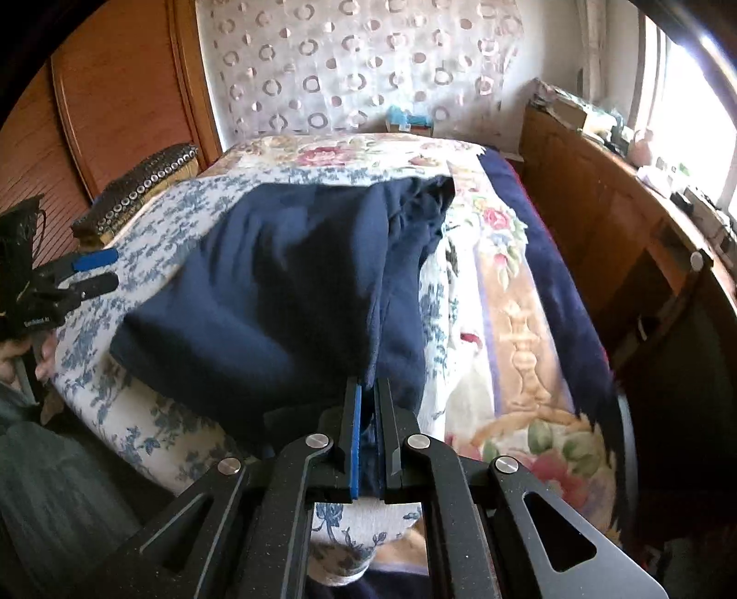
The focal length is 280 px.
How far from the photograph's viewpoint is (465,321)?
0.546m

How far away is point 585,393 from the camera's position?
0.419 meters

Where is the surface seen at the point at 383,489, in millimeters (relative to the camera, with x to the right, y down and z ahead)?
(5, 46, 66)

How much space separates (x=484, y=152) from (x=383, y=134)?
0.535 m

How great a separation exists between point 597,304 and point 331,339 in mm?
1301

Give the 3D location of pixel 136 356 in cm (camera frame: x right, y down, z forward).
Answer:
(-18.8, 3.4, 17.5)

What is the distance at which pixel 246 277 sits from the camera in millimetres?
233

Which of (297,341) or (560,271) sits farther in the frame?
(560,271)

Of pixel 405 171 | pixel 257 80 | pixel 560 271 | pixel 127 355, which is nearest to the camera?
pixel 127 355

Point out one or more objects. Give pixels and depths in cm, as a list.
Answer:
- navy garment (258, 295): 21.6 cm
- rose-patterned blanket (506, 295): 58.9 cm

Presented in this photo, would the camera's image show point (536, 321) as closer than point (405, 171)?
Yes

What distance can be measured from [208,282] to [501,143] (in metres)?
2.229

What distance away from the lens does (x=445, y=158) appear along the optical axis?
1086 millimetres

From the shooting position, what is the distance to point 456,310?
55.9cm

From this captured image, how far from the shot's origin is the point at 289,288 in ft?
0.692

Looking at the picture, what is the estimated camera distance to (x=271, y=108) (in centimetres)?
166.7

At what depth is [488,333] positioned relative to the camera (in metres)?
0.527

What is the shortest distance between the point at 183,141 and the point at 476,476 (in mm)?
1565
